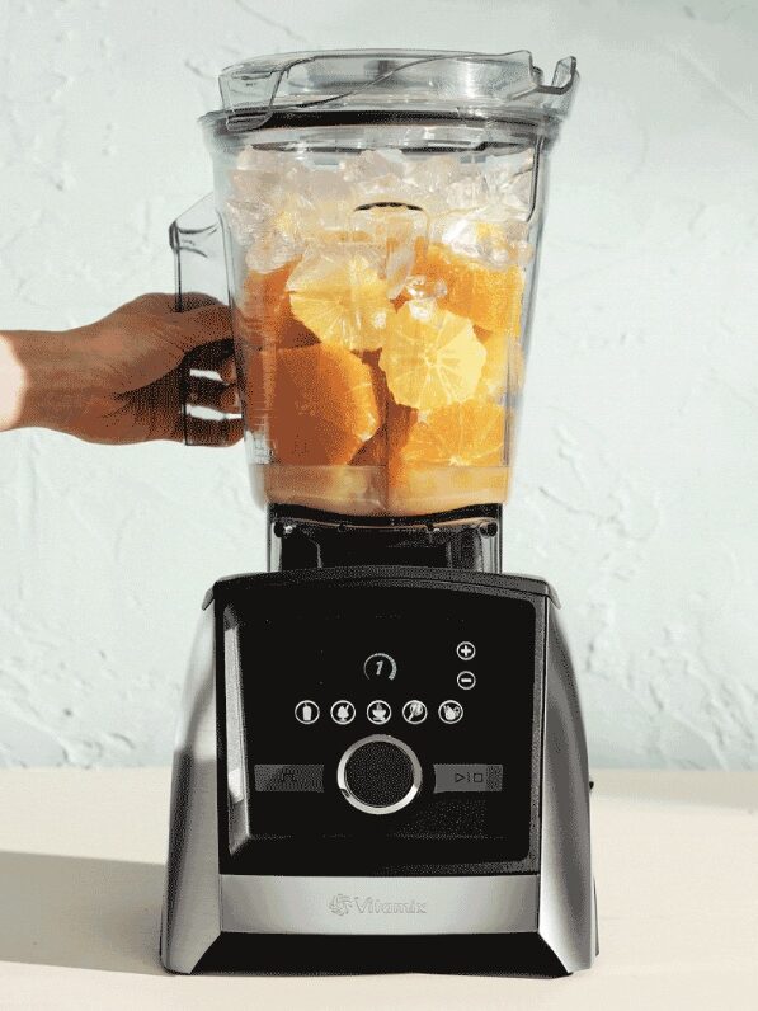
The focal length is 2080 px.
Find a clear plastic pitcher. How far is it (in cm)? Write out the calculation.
Pixel: (380, 268)
Edge pixels: (372, 512), (387, 51)
Size in the image = √((387 - 372)² + (512 - 51)²) = 461 px
Actual size ≈ 21.9 cm
Distance = focal length × actual size / size in the image = 2080 × 21.9 / 461 = 98.8 cm
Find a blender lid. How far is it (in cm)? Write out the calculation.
Pixel: (391, 88)
Edge pixels: (221, 90), (574, 83)
Size in the image = √((574 - 221)² + (90 - 83)²) = 353 px
Actual size ≈ 16.7 cm
Distance = focal length × actual size / size in the image = 2080 × 16.7 / 353 = 98.4 cm
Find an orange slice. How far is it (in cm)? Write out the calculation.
Pixel: (318, 404)
Edge pixels: (282, 349), (352, 457)
Size in the image = √((352 - 282)² + (457 - 349)²) = 129 px
Actual size ≈ 6.1 cm
Distance = focal length × actual size / size in the image = 2080 × 6.1 / 129 = 98.4 cm
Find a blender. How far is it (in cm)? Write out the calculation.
Pixel: (377, 539)
Edge pixels: (377, 56), (377, 970)
Size in the image = 970 - 56 = 914 px
Actual size ≈ 42.3 cm
Distance = focal length × actual size / size in the image = 2080 × 42.3 / 914 = 96.3 cm
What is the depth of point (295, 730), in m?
0.957
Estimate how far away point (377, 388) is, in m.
0.982
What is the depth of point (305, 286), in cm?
97.8
